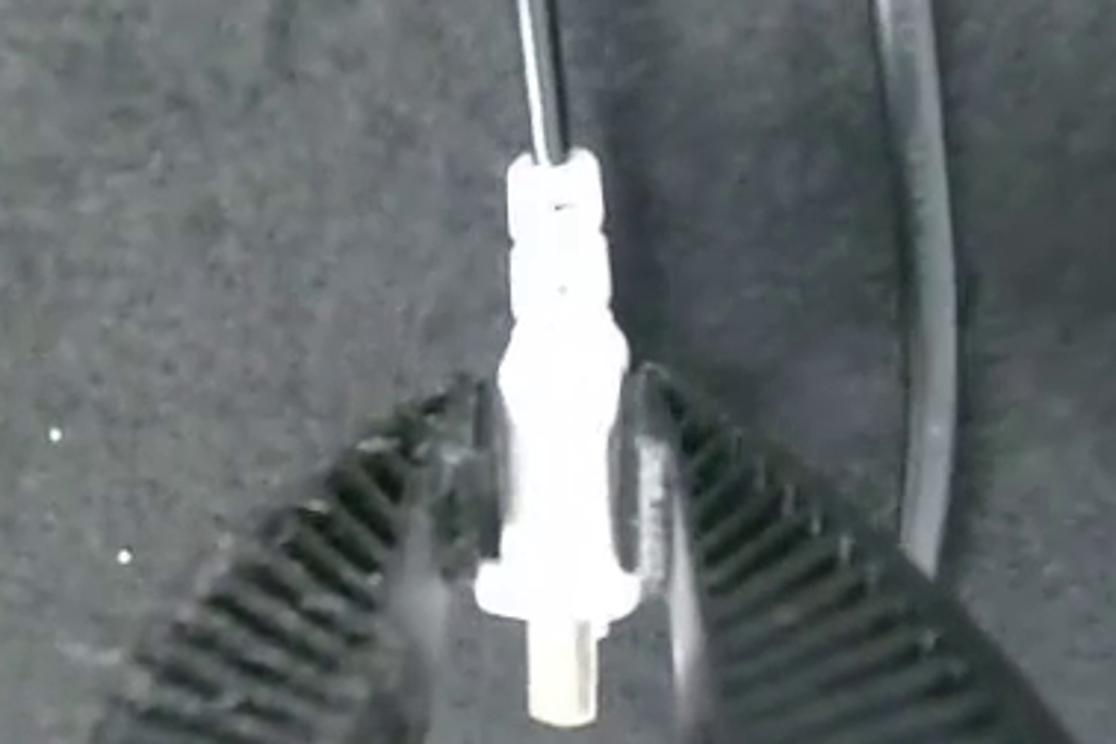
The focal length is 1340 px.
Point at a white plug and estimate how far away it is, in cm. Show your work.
Position in the image: (556, 577)
Edges: (558, 166), (558, 724)
Size in the image = 724 - 166 = 558 px
Actual size ~ 5.3 cm
Distance from the camera = focal length * actual size / size in the image = 1340 * 5.3 / 558 = 12.7 cm
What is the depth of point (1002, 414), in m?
0.135
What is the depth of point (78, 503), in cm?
14.7
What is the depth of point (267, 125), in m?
0.125
